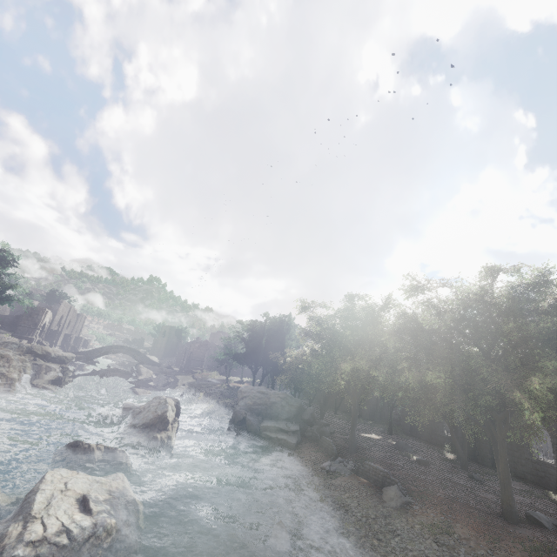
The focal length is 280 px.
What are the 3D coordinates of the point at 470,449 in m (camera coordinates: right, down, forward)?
(17.84, 15.90, 25.89)

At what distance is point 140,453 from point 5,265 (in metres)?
35.5

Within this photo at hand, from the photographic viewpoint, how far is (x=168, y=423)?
19.8 m

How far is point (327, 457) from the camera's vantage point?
65.8 feet

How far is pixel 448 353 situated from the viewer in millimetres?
15477

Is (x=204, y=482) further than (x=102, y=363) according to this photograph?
No

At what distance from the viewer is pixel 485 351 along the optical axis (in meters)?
15.5

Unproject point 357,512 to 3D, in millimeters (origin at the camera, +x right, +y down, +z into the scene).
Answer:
(3783, 11222, 13375)

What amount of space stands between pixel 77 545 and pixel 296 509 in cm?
936

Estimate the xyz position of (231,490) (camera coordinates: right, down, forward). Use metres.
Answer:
(-2.62, 11.94, 15.70)

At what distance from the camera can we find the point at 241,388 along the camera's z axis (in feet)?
96.7

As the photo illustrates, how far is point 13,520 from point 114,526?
305cm

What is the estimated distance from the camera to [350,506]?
13945 mm

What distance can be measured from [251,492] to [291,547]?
505cm

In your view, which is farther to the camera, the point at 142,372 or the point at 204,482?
the point at 142,372

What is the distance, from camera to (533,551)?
10.6m

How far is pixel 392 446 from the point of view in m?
24.0

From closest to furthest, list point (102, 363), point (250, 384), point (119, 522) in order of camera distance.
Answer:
point (119, 522)
point (250, 384)
point (102, 363)

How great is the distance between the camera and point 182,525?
12156mm

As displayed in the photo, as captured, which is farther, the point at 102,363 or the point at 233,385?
the point at 102,363

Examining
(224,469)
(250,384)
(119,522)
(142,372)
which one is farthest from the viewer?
(250,384)

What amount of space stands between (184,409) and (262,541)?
23643 millimetres

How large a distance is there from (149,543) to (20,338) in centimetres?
5468
